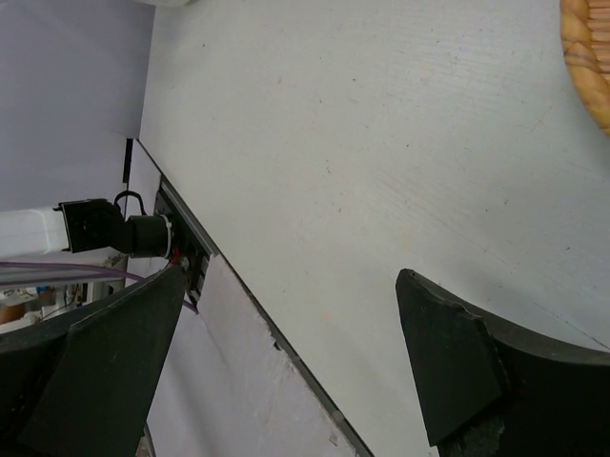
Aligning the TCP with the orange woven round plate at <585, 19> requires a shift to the right.
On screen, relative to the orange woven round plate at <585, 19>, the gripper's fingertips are lower.
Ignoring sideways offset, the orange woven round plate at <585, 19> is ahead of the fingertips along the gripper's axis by 7 cm.
